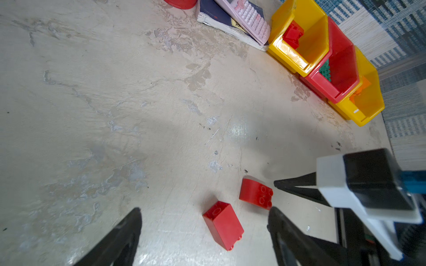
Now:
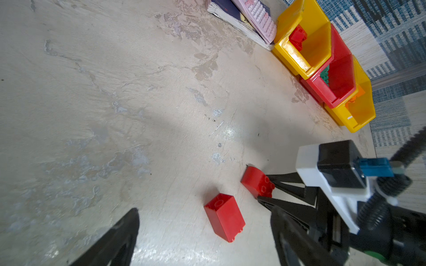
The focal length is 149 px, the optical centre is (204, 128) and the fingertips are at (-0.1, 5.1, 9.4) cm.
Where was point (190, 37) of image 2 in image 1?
[181, 49]
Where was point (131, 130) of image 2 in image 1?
[127, 147]
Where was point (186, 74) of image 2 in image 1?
[178, 86]
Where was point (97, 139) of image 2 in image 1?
[95, 158]
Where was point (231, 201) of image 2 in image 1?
[228, 208]
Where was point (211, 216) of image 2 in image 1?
[210, 224]
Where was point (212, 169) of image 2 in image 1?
[209, 177]
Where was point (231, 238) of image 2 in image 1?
[230, 246]
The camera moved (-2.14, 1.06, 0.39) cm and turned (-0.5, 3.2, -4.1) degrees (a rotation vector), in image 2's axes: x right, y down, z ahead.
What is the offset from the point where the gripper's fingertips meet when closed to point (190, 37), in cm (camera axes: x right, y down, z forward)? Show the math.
Match in image 1: (181, 49)
Lens distortion: small
With the camera's turn undone = (181, 49) rotated by (0.5, -3.2, 4.1) degrees = (178, 45)
Parallax in x = 178 − 190 = -12 px
Pixels from centre = 178 − 204 = -26 px
Depth = (focal length × move right − pixels from centre × move ahead) ÷ parallax = (149 × (-2.14) − (-26) × 0.39) ÷ (-12) = (-318.86 − (-10.14)) ÷ (-12) = -308.72 ÷ (-12) = 25.7 cm
Right of the camera ≈ -2.4 cm
Down from the camera ≈ -14.7 cm
From the fingertips = (right, down, depth) − fingertips = (-2.4, -14.7, 25.7) − (-0.1, 5.1, 9.4) = (-2.3, -19.8, 16.3) cm
Is that point where the fingertips would close? no
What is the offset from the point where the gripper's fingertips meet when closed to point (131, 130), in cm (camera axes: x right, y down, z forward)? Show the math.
Match in image 1: (127, 147)
Lens distortion: small
With the camera's turn undone = (127, 147) rotated by (0.5, -3.2, 4.1) degrees = (115, 140)
Parallax in x = 115 − 131 = -16 px
Pixels from centre = 115 − 204 = -89 px
Depth = (focal length × move right − pixels from centre × move ahead) ÷ parallax = (149 × (-2.14) − (-89) × 0.39) ÷ (-16) = (-318.86 − (-34.71)) ÷ (-16) = -284.15 ÷ (-16) = 17.8 cm
Right of the camera = (x − centre x) × depth ÷ focal length = (131 − 204) × 17.8 ÷ 149 = -8.7 cm
Down from the camera = (y − centre y) × depth ÷ focal length = (130 − 128) × 17.8 ÷ 149 = 0.2 cm
From the fingertips = (right, down, depth) − fingertips = (-8.7, 0.2, 17.8) − (-0.1, 5.1, 9.4) = (-8.6, -4.9, 8.4) cm
Is that point where the fingertips would close? no
